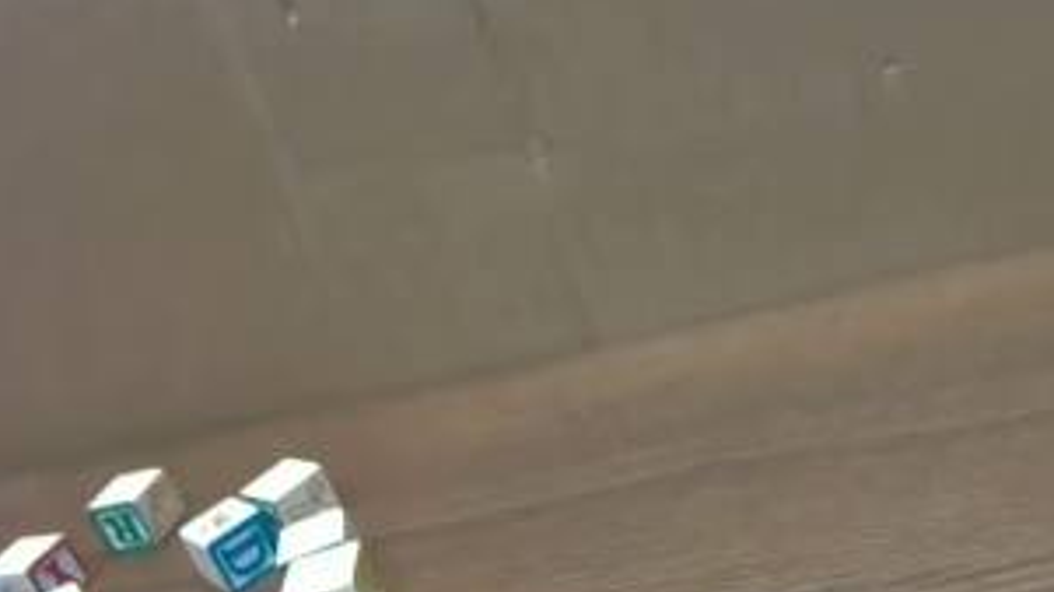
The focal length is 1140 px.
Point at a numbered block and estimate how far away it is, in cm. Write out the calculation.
Location: (138, 509)
Opposite edges: (103, 544), (167, 480)
Size in the image = sqrt((167 - 103)^2 + (544 - 480)^2) = 91 px
True size: about 4.5 cm
Distance from the camera = focal length * true size / size in the image = 1140 * 4.5 / 91 = 56.4 cm
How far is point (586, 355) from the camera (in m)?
0.652
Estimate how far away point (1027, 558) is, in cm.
38.9
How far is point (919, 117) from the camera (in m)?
0.582
